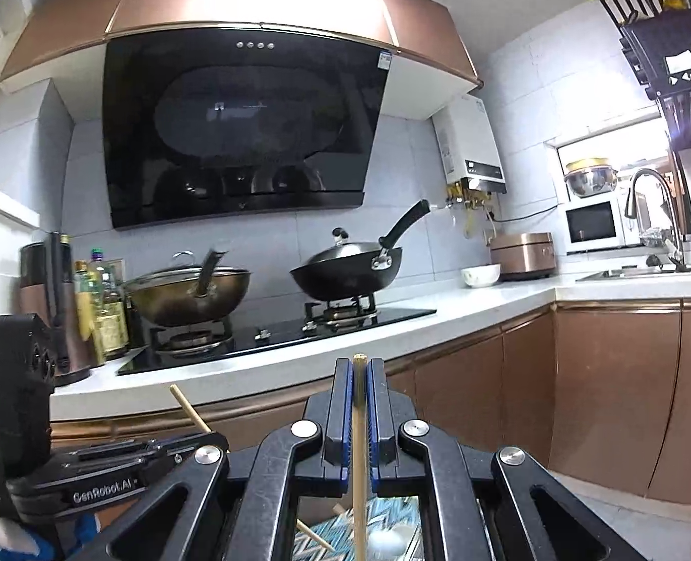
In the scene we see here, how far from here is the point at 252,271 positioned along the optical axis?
1026mm

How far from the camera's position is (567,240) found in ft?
3.980

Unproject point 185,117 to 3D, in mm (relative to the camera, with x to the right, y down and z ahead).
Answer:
(-411, -416, 635)

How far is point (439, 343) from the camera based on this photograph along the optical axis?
0.610 meters

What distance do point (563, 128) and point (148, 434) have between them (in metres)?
1.869

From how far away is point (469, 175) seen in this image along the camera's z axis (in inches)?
50.73

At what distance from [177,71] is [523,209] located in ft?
5.318

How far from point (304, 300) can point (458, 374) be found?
2.029ft

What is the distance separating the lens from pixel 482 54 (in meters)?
1.401

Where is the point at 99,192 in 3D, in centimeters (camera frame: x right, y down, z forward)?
(-84.8, -30.7, 78.8)

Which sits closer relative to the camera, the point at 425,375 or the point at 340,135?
the point at 425,375

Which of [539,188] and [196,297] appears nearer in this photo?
[196,297]

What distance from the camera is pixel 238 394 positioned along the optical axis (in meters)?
0.435

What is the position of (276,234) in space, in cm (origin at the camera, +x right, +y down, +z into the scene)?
(-24.1, -16.0, 106.8)

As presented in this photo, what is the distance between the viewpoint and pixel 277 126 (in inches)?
30.45

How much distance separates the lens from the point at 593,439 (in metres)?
0.678

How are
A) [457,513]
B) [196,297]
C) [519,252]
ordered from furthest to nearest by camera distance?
[519,252]
[196,297]
[457,513]

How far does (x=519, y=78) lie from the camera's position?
1252 millimetres

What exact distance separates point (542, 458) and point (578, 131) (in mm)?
1451

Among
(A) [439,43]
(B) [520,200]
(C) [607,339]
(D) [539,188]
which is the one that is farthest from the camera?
(B) [520,200]

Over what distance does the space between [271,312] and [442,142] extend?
111.0cm

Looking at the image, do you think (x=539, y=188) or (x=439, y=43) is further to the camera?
(x=539, y=188)

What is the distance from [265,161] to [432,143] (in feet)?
3.114
